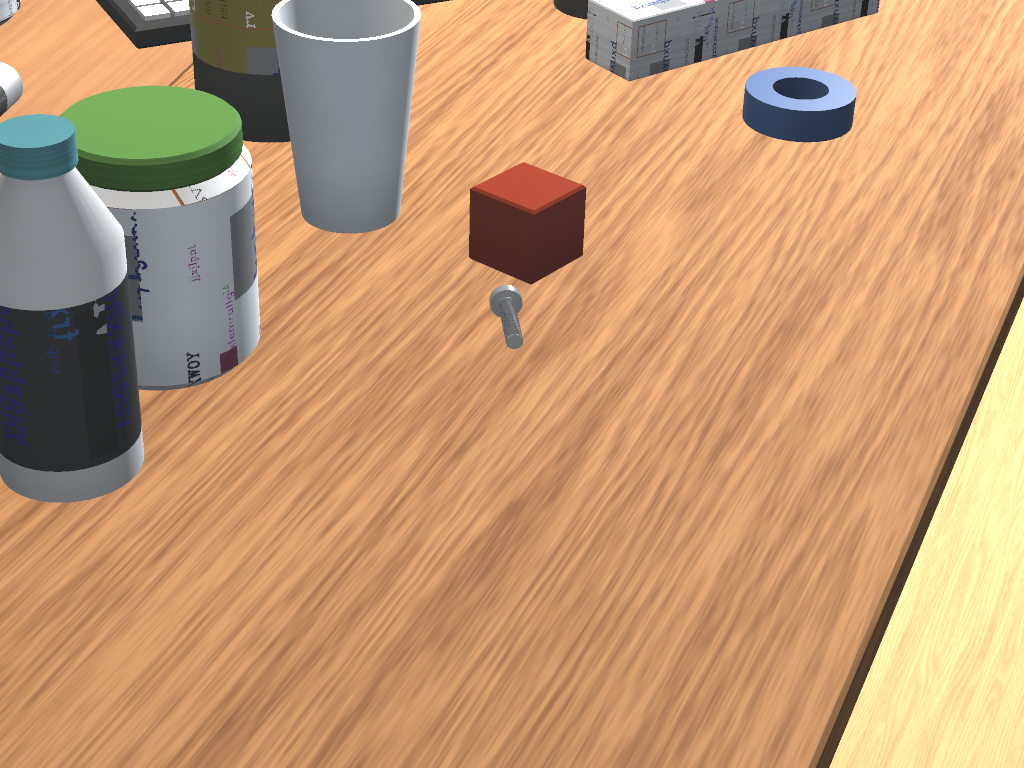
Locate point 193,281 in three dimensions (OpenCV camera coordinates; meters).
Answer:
(-0.134, -0.043, 0.801)

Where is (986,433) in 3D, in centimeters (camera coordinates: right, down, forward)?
(49.1, 5.1, 196.9)

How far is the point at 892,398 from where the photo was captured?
0.84 meters

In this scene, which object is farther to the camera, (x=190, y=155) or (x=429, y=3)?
(x=429, y=3)

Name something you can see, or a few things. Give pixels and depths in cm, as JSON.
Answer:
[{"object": "jar", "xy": [177, 225], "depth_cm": 78.5}, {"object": "bottle", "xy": [62, 324], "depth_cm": 71.7}]

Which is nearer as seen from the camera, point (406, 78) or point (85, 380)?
point (85, 380)

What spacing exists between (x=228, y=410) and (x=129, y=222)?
93 millimetres

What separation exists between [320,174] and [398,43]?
0.08 meters

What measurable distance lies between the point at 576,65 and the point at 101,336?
1.634 ft

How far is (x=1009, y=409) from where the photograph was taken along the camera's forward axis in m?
2.01

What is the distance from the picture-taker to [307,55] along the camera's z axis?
2.961ft

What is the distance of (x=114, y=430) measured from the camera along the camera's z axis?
753mm

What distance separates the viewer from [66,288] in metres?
0.71

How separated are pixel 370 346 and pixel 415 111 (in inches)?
10.30

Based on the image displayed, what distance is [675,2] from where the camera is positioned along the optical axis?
113.9cm

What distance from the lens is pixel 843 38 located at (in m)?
1.20

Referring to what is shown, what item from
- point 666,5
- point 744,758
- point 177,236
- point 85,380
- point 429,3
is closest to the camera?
point 744,758

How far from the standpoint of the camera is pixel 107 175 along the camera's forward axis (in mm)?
774
